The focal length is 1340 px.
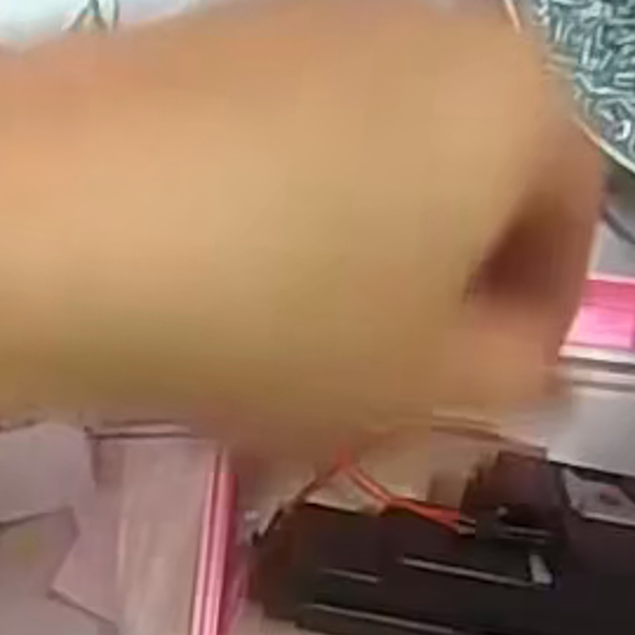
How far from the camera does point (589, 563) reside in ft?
0.891

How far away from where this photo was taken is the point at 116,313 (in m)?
0.156

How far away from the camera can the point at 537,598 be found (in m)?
0.275

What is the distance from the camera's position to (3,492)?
1.050 ft

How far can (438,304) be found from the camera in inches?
7.25

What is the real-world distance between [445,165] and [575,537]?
118mm

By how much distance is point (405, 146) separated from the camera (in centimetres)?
17.7

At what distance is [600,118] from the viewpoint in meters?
0.348

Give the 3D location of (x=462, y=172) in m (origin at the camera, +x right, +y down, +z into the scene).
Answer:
(0.020, -0.020, 0.183)

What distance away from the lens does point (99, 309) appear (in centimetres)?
15.6

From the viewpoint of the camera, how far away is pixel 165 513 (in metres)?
0.292

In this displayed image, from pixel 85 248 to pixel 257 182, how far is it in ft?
0.075

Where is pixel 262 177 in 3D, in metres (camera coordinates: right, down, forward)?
(-0.007, -0.017, 0.165)

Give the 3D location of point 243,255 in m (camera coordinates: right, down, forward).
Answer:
(-0.009, -0.007, 0.162)
